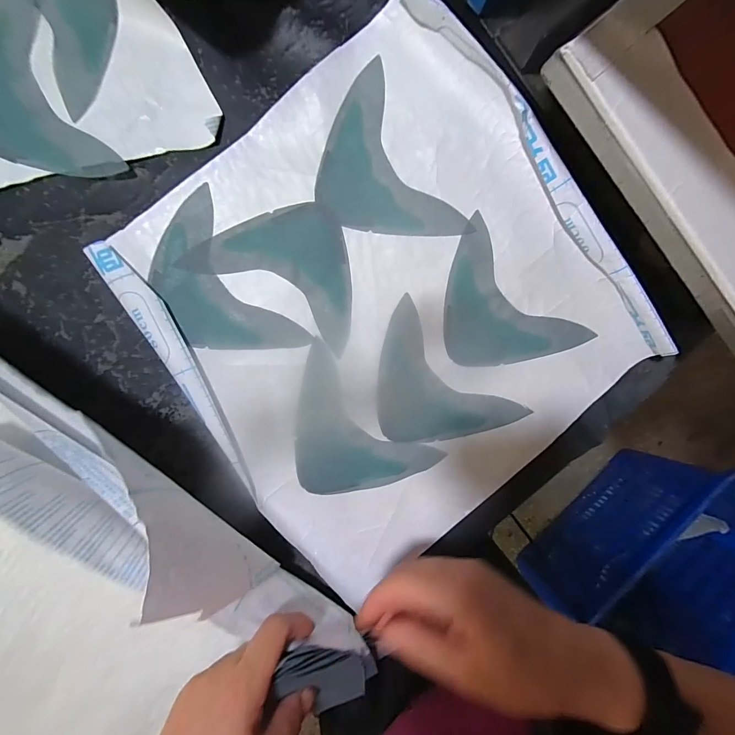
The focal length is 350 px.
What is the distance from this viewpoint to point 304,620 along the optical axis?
28.4 cm

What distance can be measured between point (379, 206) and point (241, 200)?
0.436ft

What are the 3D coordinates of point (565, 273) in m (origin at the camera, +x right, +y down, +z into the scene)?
(0.202, -0.096, 0.360)

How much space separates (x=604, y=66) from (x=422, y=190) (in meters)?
0.15

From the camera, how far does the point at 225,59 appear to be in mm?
326

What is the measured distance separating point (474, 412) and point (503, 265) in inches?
6.08

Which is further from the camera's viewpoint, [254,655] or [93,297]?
[93,297]

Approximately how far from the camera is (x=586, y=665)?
20.6 cm

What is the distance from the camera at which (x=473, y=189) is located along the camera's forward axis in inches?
13.68

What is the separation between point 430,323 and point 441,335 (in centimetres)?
1.8

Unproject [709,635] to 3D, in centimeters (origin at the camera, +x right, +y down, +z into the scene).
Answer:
(99.1, 77.7, 102.3)

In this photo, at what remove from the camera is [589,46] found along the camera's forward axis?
0.810 feet

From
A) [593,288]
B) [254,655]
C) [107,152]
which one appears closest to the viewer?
[254,655]

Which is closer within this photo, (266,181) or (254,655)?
(254,655)

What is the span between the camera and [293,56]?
330 millimetres

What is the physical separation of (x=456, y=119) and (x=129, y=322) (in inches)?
14.15

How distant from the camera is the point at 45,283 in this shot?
1.051 ft

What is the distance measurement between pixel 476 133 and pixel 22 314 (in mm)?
451

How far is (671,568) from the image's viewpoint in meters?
1.10

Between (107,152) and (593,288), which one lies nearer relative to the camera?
(107,152)

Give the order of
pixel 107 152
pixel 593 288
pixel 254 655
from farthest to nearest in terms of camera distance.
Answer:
pixel 593 288 > pixel 107 152 > pixel 254 655

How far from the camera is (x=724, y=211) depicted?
10.39 inches

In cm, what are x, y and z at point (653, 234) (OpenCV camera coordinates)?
(23.1, -10.7, 28.5)
